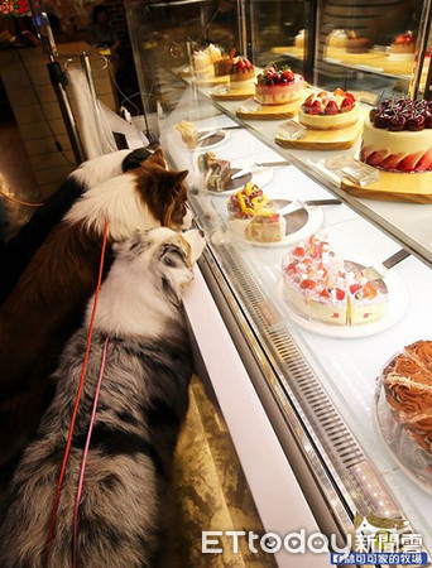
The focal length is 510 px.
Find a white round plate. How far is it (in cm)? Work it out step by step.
Pixel: (364, 328)
Endpoints: (293, 321), (407, 306)
Apparent size = √((407 - 293)² + (321 - 306)²) = 115 px
Actual size ≈ 23.4 cm
Depth = focal length · actual size / apparent size = 510 · 23.4 / 115 = 103.8 cm
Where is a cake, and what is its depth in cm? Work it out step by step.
Pixel: (330, 287)
Endpoints: (283, 259), (382, 316)
Apparent size = √((382 - 283)² + (316 - 259)²) = 114 px
Actual size ≈ 23.8 cm
Depth = focal length · actual size / apparent size = 510 · 23.8 / 114 = 106.5 cm
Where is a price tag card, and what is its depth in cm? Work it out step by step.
Pixel: (360, 173)
Endpoints: (340, 169), (378, 178)
Apparent size = √((378 - 340)² + (178 - 169)²) = 39 px
Actual size ≈ 6.9 cm
Depth = focal length · actual size / apparent size = 510 · 6.9 / 39 = 90.2 cm
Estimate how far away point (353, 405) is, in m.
0.91
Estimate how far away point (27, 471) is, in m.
0.95
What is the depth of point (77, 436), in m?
0.97
